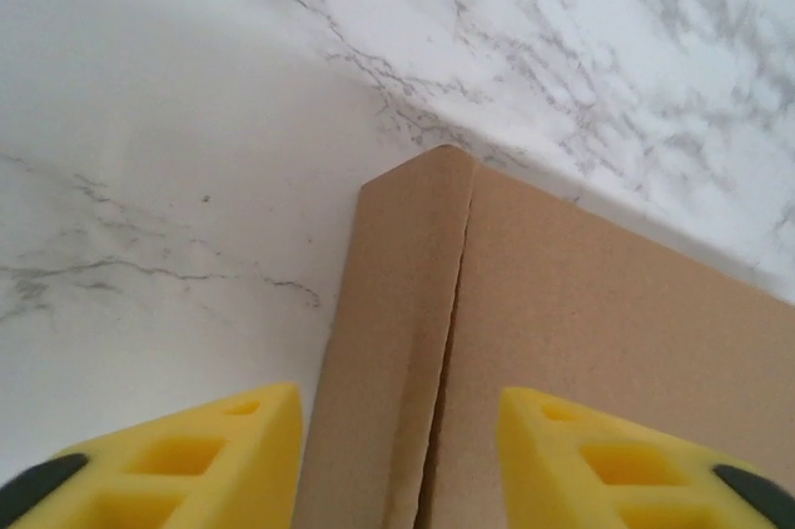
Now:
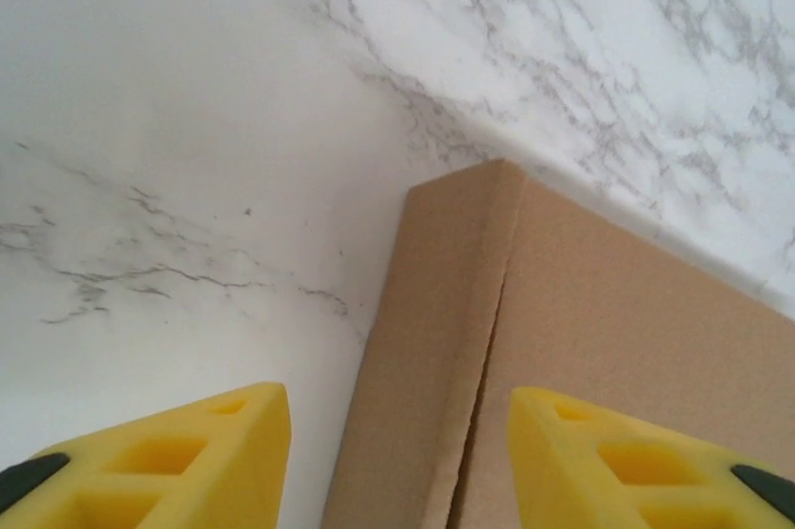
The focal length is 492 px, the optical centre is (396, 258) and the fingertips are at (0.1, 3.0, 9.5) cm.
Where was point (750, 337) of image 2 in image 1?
[742, 322]
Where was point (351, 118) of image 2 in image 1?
[315, 99]
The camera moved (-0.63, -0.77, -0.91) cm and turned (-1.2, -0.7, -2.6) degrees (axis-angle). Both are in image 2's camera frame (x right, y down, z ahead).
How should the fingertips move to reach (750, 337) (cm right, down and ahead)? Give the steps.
Same point in image 1: (742, 322)
Lens distortion: small
With the camera's turn undone = (742, 322) rotated by (1.2, 0.7, 2.6) degrees = (747, 328)
Parallax in y = 328 − 337 = -9 px, too small to triangulate
Depth by eye ≈ 19.0 cm
Right of the camera ≈ 13.9 cm
Down from the camera ≈ 3.1 cm
From the fingertips = (right, down, depth) − fingertips = (13.9, 3.1, 19.0) − (0.1, 3.0, 9.5) = (13.8, 0.1, 9.5) cm
Would closing now pinch that exact spot? no
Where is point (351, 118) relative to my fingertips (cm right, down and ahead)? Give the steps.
Same point in image 1: (315, 99)
Lens distortion: small
With the camera's turn undone = (315, 99) rotated by (1.2, 0.7, 2.6) degrees = (328, 84)
Parallax in y = 84 − 118 = -34 px
Pixels from centre = 84 − 258 = -174 px
Depth = (focal length × move down − pixels from centre × move ahead) / parallax = (492 × (-0.77) − (-174) × (-0.91)) / (-34) = (-378.84 − 158.34) / (-34) = -537.18 / (-34) = 15.8 cm
Right of the camera = (x − centre x) × depth / focal length = (351 − 396) × 15.8 / 492 = -1.4 cm
Down from the camera = (y − centre y) × depth / focal length = (118 − 258) × 15.8 / 492 = -4.5 cm
From the fingertips = (right, down, depth) − fingertips = (-1.4, -4.5, 15.8) − (0.1, 3.0, 9.5) = (-1.5, -7.5, 6.3) cm
Would closing now pinch that exact spot? no
